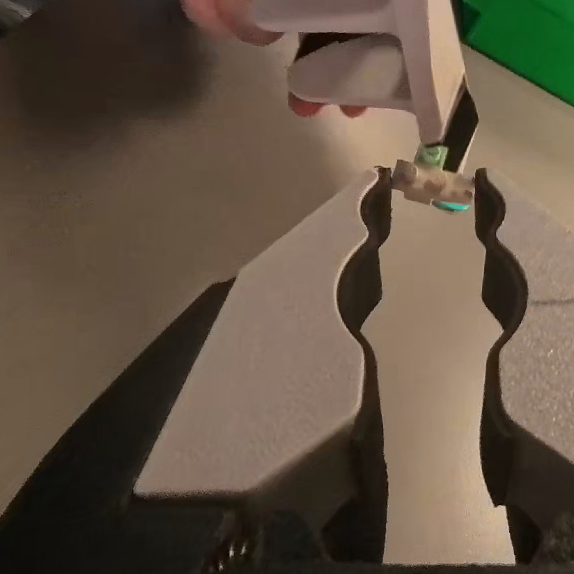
- Let me know the depth of pixel (x=239, y=112). [metres] Tell me briefly.
- Somewhere near 0.244 metres.
- How far from the camera would you say pixel (x=348, y=240) is (metres)? Tell me briefly.
- 0.106 metres or so.
- Is pixel (x=92, y=573) further back in the scene than pixel (x=207, y=14)? Return a boolean.
- false
